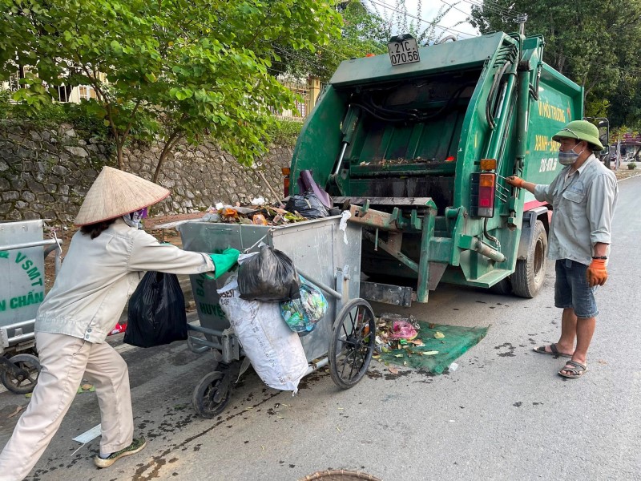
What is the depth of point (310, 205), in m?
3.23
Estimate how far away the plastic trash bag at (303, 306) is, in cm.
261.1
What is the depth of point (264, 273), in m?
2.48
